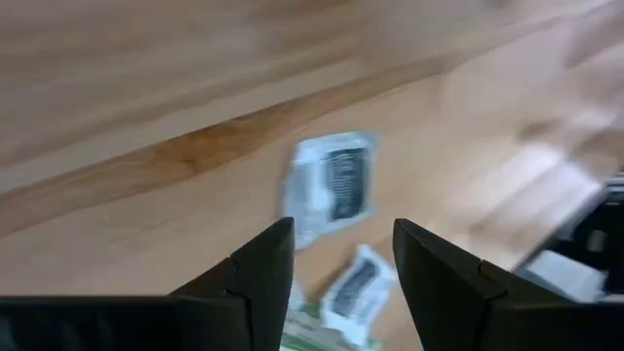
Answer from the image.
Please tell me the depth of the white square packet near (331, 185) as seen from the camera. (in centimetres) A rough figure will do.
15
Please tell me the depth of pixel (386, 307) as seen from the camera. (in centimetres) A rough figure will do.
21
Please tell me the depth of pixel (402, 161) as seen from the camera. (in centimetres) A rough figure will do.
18
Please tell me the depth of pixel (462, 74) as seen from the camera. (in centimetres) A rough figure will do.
18
